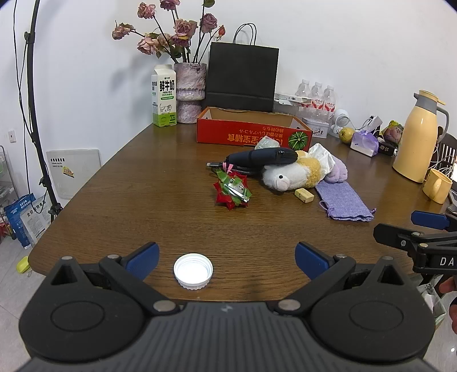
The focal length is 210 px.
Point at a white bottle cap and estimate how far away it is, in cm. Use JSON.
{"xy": [193, 271], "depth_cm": 21.1}
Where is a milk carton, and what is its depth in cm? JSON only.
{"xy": [164, 96], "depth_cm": 68.9}
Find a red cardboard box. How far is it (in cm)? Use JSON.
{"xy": [251, 132], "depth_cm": 56.9}
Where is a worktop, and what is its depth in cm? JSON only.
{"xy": [142, 177], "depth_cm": 40.5}
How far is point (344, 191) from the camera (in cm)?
40.4
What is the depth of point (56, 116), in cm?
82.9
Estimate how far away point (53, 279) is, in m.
0.06
